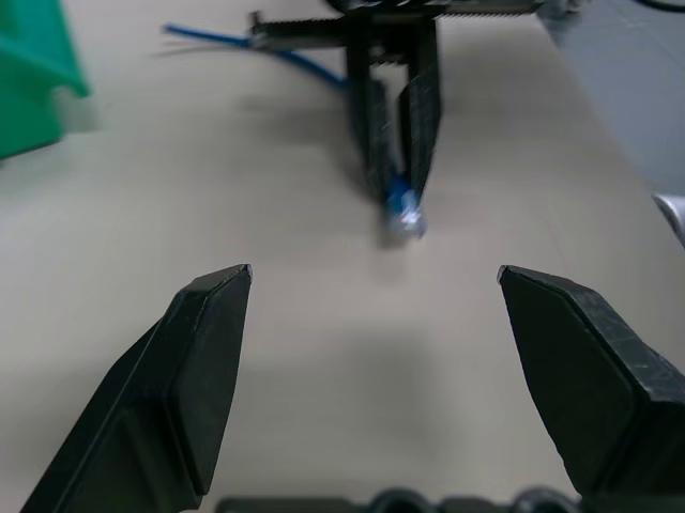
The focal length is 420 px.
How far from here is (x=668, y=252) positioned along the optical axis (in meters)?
0.170

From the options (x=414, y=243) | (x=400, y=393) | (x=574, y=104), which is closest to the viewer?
(x=400, y=393)

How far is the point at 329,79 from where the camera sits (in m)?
0.230

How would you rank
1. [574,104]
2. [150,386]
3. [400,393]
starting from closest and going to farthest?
[150,386]
[400,393]
[574,104]

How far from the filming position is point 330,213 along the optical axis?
7.05 inches

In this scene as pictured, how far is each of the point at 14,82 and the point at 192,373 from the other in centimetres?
18.7

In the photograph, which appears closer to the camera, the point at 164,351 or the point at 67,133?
the point at 164,351

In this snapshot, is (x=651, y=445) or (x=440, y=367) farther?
(x=440, y=367)

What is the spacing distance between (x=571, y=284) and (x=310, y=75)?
0.643ft

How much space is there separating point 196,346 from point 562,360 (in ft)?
0.212

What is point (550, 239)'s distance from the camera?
0.561 ft

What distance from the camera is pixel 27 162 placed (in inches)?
7.99

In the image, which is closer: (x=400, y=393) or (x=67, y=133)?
(x=400, y=393)

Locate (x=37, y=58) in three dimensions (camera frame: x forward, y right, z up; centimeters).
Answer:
(18.0, -13.2, 8.7)

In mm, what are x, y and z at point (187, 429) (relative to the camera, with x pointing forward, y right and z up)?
(64, -23, -26)

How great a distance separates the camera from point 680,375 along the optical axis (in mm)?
62

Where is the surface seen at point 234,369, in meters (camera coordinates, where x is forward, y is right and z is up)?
(0.089, -0.023, -0.023)

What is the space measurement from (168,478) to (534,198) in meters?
0.172

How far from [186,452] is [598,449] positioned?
2.58 inches

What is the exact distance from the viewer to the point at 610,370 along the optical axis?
0.212 feet

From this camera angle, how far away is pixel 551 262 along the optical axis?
0.164 metres

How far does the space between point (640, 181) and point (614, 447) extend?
0.569 ft

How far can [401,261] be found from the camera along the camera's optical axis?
165mm
